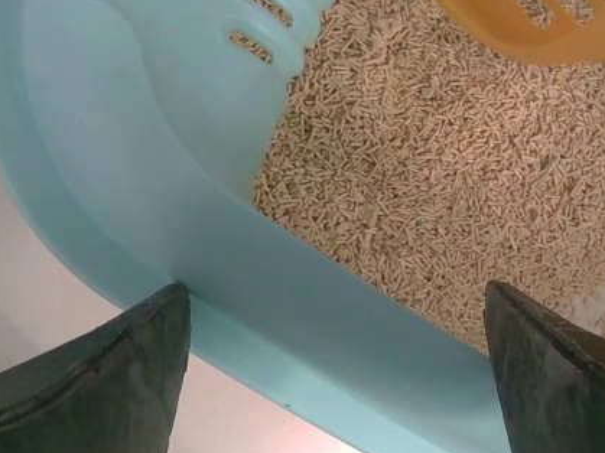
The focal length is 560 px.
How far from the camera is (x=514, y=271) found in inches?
10.59

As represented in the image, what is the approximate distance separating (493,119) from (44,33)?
0.198 meters

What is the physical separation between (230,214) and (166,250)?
0.018 metres

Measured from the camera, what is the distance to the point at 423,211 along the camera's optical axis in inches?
10.06

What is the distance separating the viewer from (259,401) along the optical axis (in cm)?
24.8

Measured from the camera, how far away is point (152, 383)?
120mm

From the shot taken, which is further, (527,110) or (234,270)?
(527,110)

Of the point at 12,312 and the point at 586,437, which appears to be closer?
the point at 586,437

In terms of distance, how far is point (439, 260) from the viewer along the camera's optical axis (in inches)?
10.17

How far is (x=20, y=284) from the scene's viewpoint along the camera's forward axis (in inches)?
8.92

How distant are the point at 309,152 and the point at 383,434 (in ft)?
0.435

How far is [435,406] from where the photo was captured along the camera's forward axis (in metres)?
0.137

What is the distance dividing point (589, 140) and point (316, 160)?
0.484 feet

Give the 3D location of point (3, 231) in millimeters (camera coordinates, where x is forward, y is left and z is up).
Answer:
(225, 115, -2)

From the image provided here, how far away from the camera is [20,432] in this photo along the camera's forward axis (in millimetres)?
74

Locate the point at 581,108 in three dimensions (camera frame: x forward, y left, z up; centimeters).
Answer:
(27.7, -14.3, 6.0)

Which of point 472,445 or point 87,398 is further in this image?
point 472,445

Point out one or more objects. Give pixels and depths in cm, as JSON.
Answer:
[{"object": "litter", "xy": [485, 170], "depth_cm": 26.4}]
